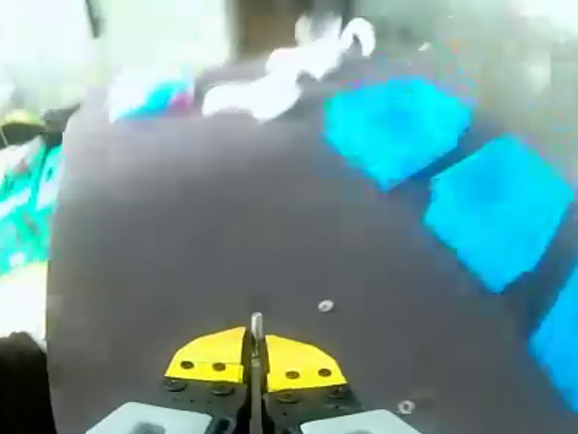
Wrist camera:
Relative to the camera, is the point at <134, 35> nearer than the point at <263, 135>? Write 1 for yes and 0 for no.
0
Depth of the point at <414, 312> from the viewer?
It's about 22.0 cm away.
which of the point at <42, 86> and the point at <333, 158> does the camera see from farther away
The point at <42, 86> is further.
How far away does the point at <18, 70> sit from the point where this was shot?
Somewhere near 105.8 cm.
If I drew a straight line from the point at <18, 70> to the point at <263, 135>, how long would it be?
Somewhere around 174.3 cm.
